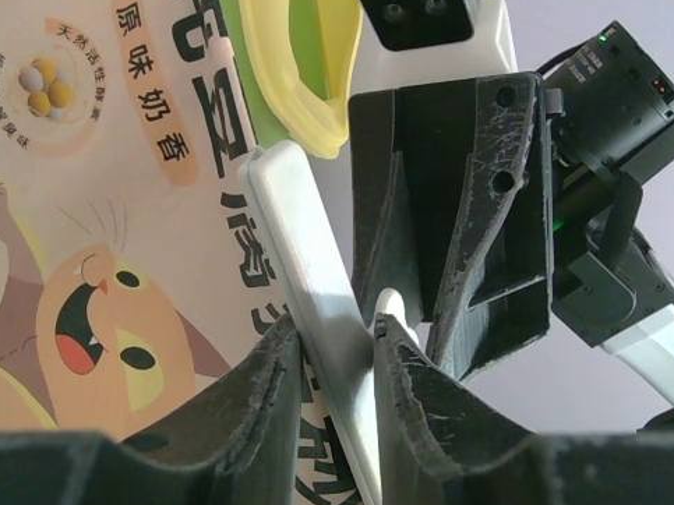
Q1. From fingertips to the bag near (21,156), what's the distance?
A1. 101 mm

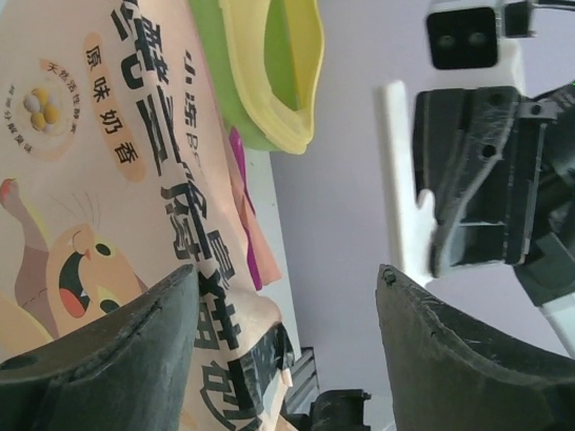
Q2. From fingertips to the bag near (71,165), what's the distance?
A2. 91 mm

